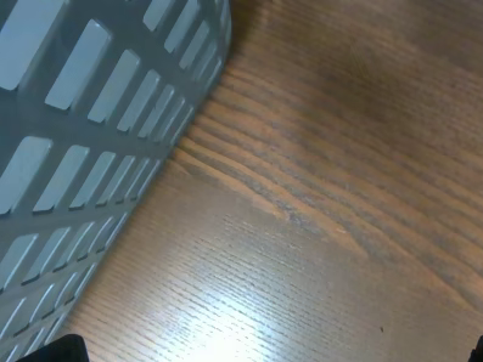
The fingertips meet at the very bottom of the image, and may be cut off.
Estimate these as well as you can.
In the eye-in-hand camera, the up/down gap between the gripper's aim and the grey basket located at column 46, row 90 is 2.3 in up.
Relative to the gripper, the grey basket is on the left.
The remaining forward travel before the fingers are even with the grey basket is 1.5 in.
